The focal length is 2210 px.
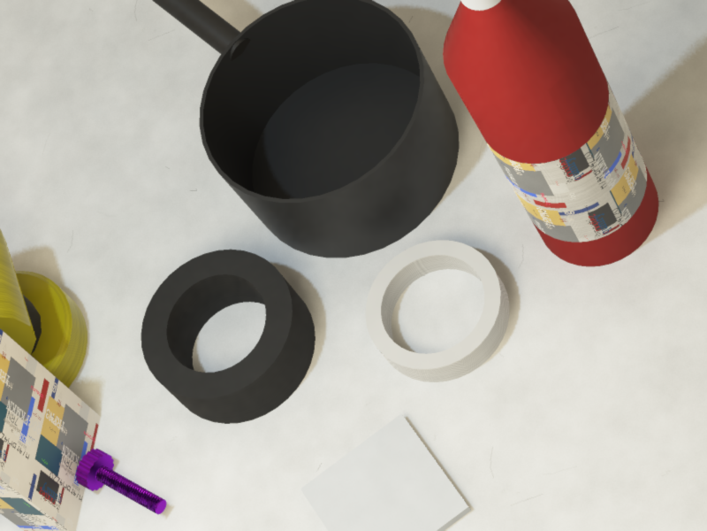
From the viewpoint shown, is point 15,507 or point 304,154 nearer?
point 15,507

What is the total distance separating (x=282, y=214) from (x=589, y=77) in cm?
28.2

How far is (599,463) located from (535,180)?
198mm

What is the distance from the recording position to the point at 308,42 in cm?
165.1

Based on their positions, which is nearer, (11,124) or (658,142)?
(658,142)

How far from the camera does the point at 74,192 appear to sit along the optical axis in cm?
172.0

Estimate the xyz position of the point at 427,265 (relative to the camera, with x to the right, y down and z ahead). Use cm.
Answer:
(5.3, 0.0, 157.6)

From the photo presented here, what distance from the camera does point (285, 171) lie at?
165.9 cm

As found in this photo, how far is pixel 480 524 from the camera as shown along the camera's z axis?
4.883ft

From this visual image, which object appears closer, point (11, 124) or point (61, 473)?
point (61, 473)

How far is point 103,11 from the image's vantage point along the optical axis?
1.790 m

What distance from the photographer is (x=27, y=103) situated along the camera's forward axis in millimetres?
1774

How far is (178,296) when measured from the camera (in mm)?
1589

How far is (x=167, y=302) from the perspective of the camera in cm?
159.0

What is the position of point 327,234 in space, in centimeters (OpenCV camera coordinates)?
(-1.9, -2.2, 157.7)

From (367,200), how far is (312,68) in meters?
0.172

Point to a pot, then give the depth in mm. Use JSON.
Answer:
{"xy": [325, 122], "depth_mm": 1666}

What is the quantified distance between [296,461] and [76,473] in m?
0.161
